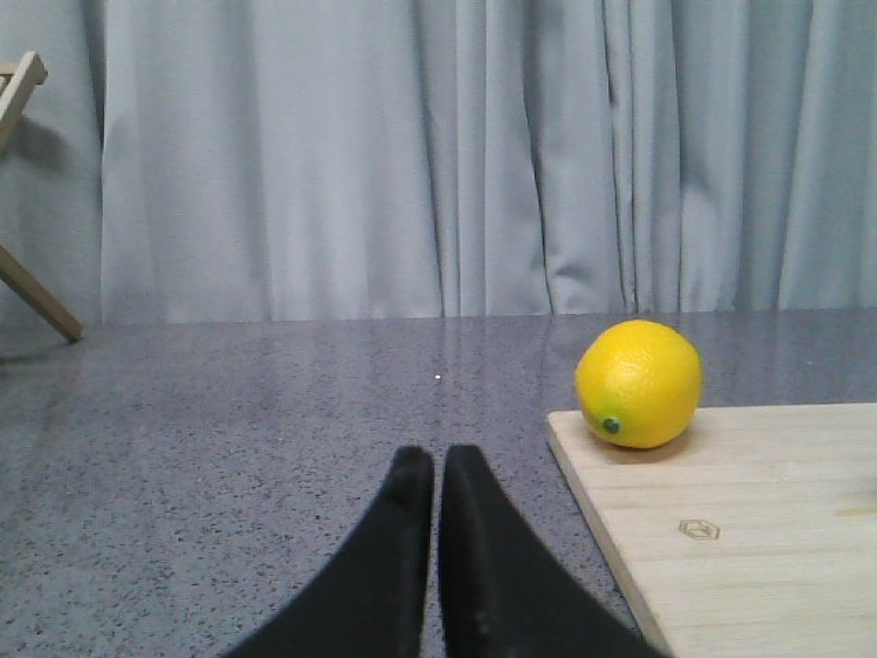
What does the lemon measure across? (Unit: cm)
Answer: 6.6
